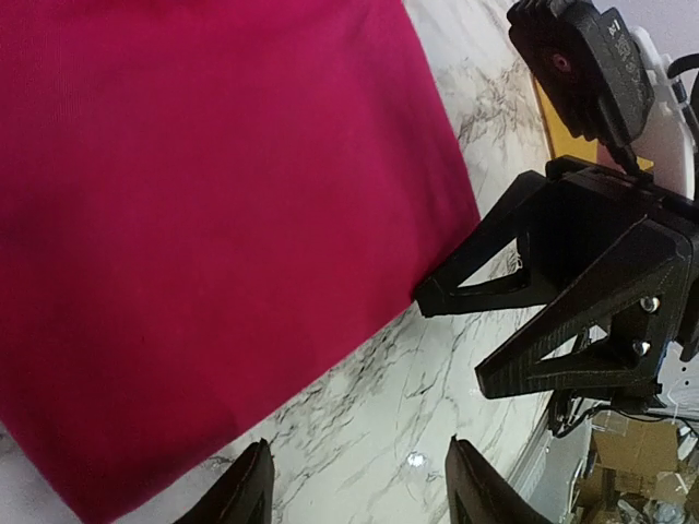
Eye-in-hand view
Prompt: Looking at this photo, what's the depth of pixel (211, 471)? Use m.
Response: Around 0.118 meters

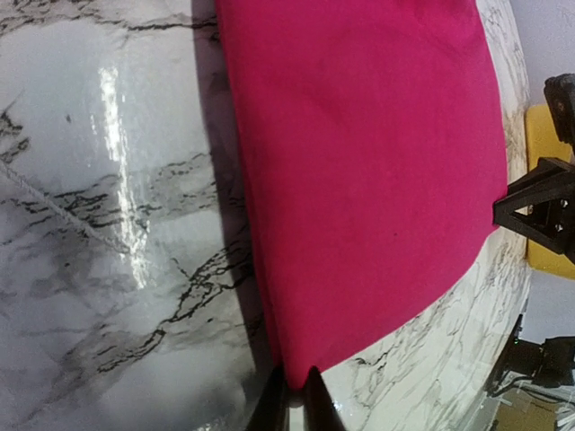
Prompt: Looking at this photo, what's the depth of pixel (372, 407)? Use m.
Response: Around 0.138 meters

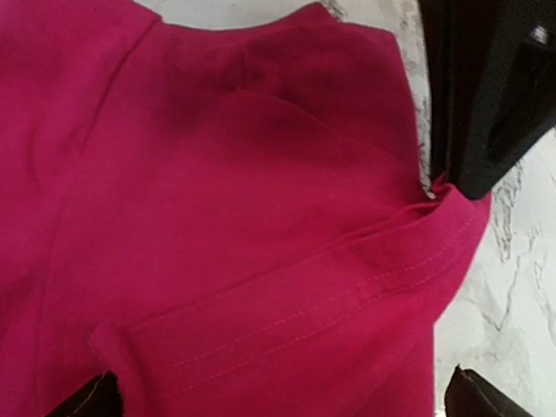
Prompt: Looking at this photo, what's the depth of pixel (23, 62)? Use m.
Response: Around 0.132 meters

